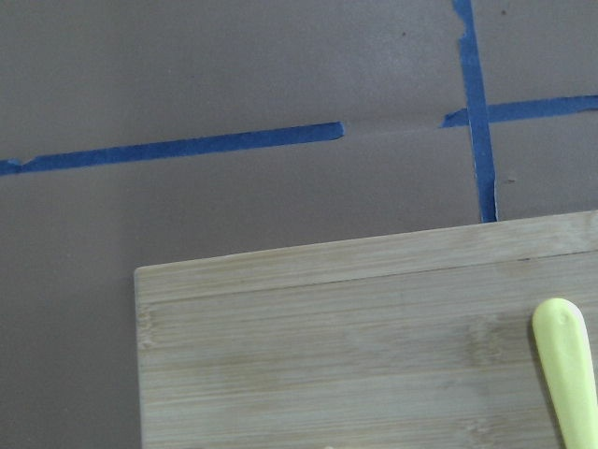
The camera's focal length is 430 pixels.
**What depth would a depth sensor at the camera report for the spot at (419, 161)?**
23.4 cm

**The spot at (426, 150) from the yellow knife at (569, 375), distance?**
12.6 cm

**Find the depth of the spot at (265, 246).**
23.8 cm

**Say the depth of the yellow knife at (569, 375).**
18.7 cm

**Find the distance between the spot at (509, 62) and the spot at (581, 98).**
4.2 cm

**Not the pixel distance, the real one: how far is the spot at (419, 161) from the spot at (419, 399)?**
12.1 cm

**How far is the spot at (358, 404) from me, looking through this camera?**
20.4 cm

